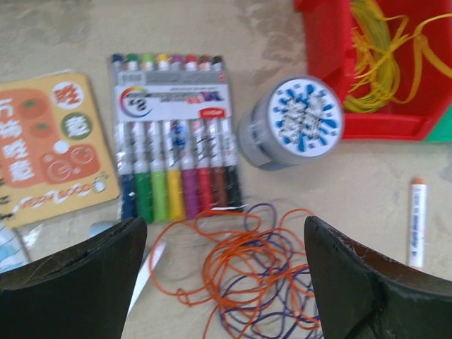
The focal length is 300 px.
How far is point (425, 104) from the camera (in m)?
0.287
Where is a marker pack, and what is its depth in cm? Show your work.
Position in the image: (178, 162)
Edge pixels: (169, 55), (183, 218)
Size in the image = √((183 − 169)² + (218 − 55)²) = 164 px
Physical size ≈ 13.9 cm
Distance = focal length × physical size / size in the image = 300 × 13.9 / 164 = 25.4 cm
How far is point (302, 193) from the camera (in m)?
0.291
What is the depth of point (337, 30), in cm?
23.8
